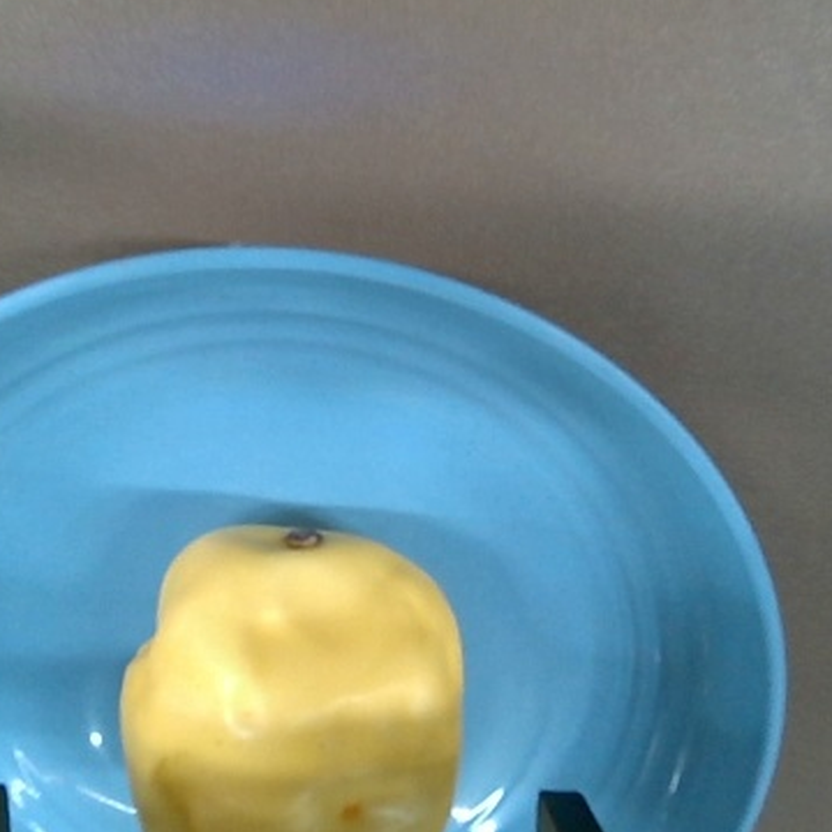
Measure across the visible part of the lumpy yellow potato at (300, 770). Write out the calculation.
Actual size ≈ 5.3 cm
Opposite edges: (128, 770), (458, 770)
Size in the image = 458 - 128 = 330 px
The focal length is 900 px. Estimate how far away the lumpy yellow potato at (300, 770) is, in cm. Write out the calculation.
Depth = focal length × actual size / size in the image = 900 × 5.3 / 330 = 14.5 cm
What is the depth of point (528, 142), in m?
0.150
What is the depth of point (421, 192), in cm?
15.3
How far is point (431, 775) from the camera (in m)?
0.143
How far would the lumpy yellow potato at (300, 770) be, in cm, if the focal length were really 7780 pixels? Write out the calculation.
Depth = focal length × actual size / size in the image = 7780 × 5.3 / 330 = 125.0 cm
